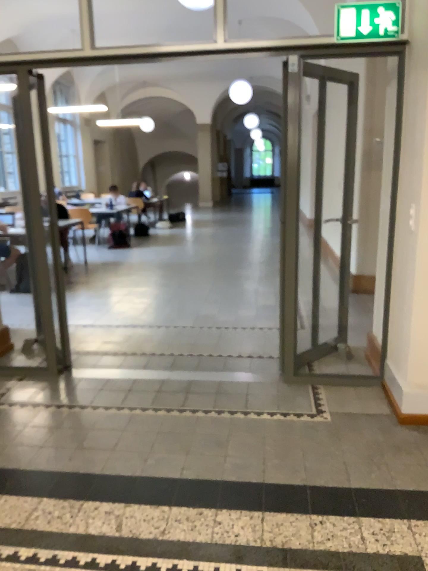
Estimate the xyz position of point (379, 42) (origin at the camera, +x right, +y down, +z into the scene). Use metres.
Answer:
(0.96, -1.38, 2.78)

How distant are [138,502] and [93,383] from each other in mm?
1358

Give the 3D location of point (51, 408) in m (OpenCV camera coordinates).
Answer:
(-1.03, 0.82, 3.04)

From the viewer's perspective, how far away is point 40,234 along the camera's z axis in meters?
3.35

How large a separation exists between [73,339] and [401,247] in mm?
2821

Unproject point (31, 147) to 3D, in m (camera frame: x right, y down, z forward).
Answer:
(-1.22, -0.89, 3.21)

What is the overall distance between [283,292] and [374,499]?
4.84ft

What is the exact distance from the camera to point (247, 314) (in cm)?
481

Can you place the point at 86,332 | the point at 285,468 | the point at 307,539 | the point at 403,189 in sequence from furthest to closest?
1. the point at 86,332
2. the point at 403,189
3. the point at 285,468
4. the point at 307,539

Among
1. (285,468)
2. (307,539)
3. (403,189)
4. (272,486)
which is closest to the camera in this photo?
(307,539)

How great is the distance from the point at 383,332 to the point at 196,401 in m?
1.35

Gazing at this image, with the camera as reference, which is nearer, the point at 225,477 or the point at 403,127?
the point at 225,477

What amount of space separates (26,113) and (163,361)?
2026 mm

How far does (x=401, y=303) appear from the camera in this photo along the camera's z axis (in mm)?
2836

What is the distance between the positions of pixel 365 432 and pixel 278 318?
985mm

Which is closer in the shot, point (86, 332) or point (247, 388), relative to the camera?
point (247, 388)

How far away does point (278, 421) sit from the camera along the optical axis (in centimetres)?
284

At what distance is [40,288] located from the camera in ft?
11.3

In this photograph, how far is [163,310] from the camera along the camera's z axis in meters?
4.97

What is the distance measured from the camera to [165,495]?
2.19 meters

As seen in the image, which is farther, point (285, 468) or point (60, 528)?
point (285, 468)

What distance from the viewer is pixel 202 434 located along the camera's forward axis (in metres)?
2.71

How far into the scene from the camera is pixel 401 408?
108 inches
